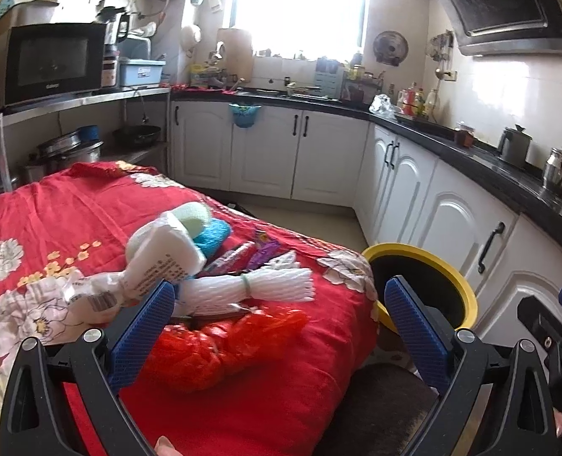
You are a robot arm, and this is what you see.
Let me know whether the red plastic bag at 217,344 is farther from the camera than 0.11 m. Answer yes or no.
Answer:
yes
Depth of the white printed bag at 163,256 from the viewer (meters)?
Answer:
0.218 m
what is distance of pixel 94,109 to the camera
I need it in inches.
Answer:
44.5 in
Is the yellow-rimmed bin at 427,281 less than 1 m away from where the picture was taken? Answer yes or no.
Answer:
yes
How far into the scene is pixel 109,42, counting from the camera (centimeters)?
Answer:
74.7 cm
